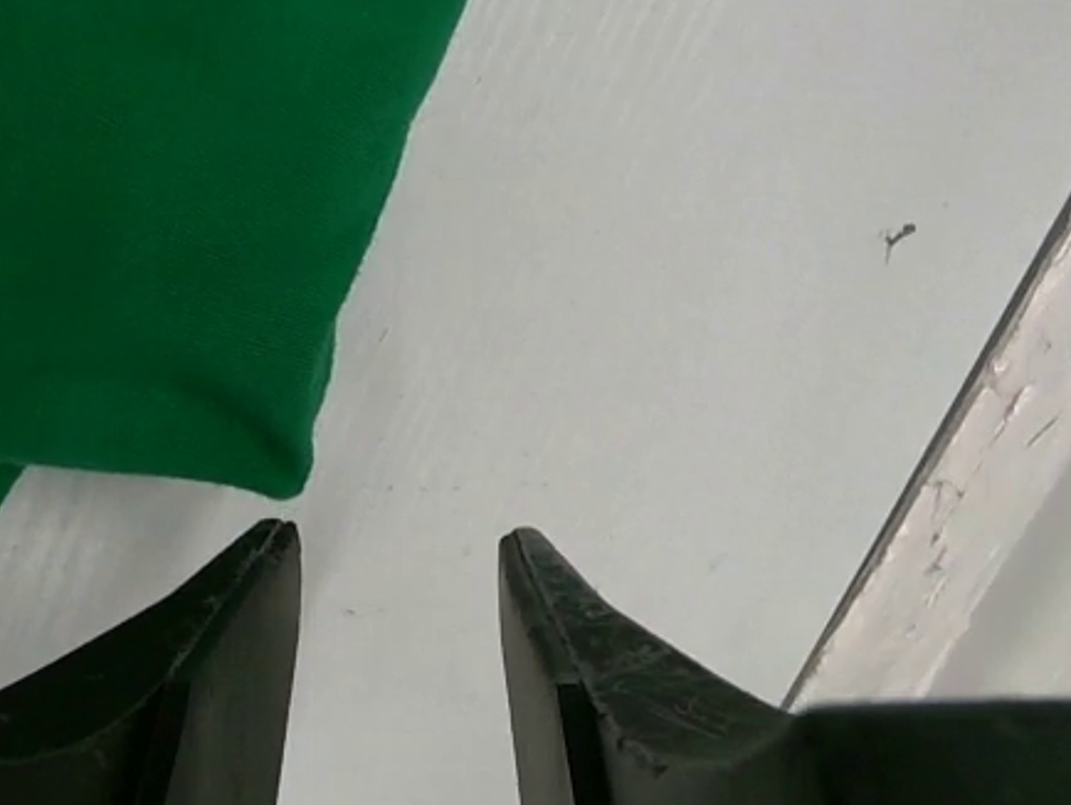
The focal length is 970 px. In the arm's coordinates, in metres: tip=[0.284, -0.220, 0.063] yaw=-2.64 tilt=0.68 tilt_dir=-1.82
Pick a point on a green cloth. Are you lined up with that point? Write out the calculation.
Green cloth: pixel (28, 114)
Spot straight below the gripper: (285, 424)
Gap right in the picture ≈ -0.042 m
Gap up in the picture ≈ 0.064 m
Picture right, in the arm's axes = (cos(yaw), sin(yaw)) = (cos(-2.64), sin(-2.64)) = (-0.877, -0.481)
Picture up, in the arm's axes = (-sin(yaw), cos(yaw)) = (0.481, -0.877)
Move = gap right × picture right + gap up × picture up = -0.042 × (-0.877, -0.481) + 0.064 × (0.481, -0.877) = (0.068, -0.036) m
Goal = tip + move = (0.284, -0.220) + (0.068, -0.036) = (0.352, -0.256) m
Distance to move = √(0.068² + (-0.036)²) = 0.077 m
Lined up (within 0.02 m)? 0.077 ≥ 0.02, so no
